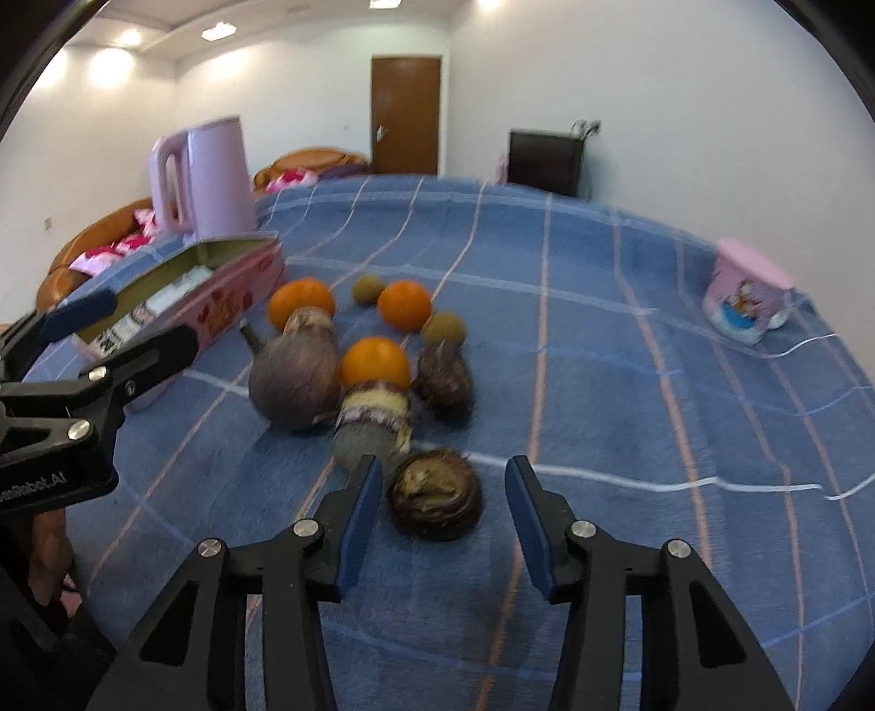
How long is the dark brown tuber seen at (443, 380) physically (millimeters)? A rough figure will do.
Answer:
39 millimeters
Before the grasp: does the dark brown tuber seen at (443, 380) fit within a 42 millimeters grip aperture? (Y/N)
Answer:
Y
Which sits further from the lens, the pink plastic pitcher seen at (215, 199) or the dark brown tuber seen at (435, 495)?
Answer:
the pink plastic pitcher
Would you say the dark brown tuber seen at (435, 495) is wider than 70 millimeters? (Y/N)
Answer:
N
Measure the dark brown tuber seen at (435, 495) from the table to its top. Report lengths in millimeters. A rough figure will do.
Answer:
24 millimeters
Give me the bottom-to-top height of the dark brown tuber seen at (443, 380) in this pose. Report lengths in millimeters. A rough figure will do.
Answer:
27 millimeters
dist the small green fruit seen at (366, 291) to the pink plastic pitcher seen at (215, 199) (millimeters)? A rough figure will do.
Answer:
369 millimeters
